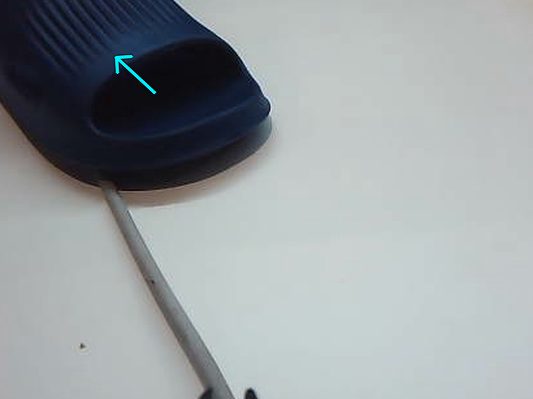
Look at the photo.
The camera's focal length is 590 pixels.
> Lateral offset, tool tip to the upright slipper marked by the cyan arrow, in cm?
8.4 cm to the left
